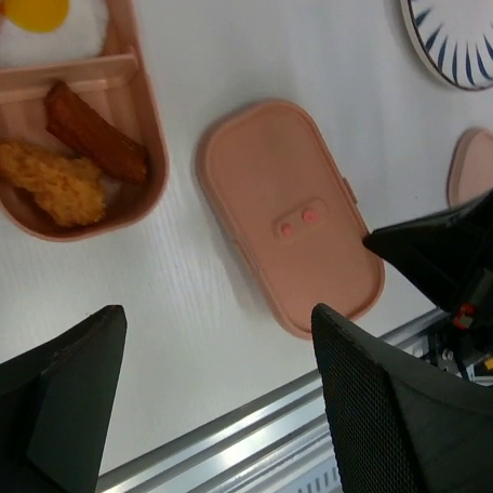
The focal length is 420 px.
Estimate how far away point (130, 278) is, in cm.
30.4
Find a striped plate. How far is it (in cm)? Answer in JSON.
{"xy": [469, 40], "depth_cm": 42.1}
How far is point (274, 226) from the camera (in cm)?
34.2
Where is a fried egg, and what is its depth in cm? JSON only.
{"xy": [41, 31], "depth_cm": 24.4}
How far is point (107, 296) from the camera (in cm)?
29.8
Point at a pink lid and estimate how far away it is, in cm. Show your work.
Position in the image: (277, 191)
Edges: (238, 247), (349, 186)
Apparent size = √((349 - 238)² + (247 - 186)²) = 127 px
Real size ≈ 10.0 cm
Distance from the camera = focal length · real size / apparent size = 420 · 10.0 / 127 = 33.1 cm
